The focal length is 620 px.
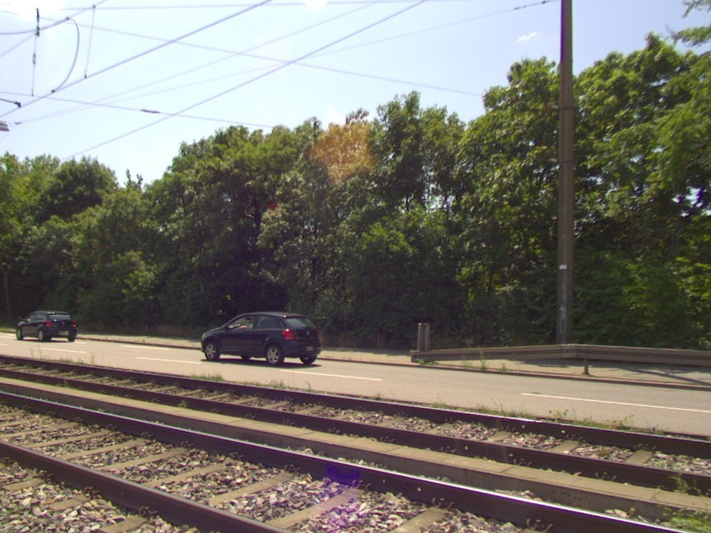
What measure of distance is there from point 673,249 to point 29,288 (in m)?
41.1

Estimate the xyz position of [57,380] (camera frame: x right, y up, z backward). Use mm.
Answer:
(-6438, -2384, -12482)

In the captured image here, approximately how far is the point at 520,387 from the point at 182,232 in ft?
76.8

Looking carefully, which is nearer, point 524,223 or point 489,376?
point 489,376

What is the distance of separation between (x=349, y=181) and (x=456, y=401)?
21.6m

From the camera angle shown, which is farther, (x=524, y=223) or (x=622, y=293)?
(x=524, y=223)

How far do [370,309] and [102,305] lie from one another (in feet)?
66.3

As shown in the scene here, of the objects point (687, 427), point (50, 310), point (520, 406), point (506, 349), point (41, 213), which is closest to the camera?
point (687, 427)

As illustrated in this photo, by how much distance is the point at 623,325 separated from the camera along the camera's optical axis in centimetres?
1853

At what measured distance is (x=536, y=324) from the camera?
2162 centimetres

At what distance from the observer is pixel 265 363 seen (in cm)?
1675

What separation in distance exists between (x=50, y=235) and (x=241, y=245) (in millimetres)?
22164

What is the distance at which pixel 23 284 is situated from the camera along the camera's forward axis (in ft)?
161

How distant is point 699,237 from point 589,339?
10977mm

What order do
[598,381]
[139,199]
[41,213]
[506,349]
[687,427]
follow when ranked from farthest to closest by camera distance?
[41,213] → [139,199] → [506,349] → [598,381] → [687,427]

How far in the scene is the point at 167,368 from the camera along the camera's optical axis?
17033 mm

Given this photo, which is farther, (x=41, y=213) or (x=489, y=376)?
(x=41, y=213)

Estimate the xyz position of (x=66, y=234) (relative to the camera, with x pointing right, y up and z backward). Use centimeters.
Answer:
(-2155, 243, -4370)

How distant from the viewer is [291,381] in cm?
1405

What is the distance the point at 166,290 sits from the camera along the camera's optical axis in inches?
1262

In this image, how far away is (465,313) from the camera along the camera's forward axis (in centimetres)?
2316

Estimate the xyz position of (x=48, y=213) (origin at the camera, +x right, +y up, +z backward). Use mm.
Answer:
(-24919, 4274, -47403)

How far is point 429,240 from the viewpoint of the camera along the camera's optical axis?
71.7 ft
